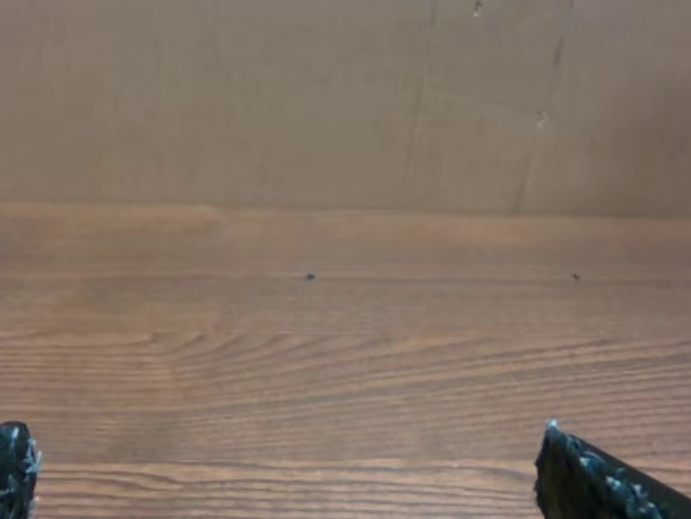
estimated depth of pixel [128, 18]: 20.2 in
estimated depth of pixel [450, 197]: 25.6 in
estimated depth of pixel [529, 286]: 19.9 in
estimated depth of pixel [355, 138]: 23.7 in
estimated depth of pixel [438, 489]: 11.5 in
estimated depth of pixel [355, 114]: 23.2 in
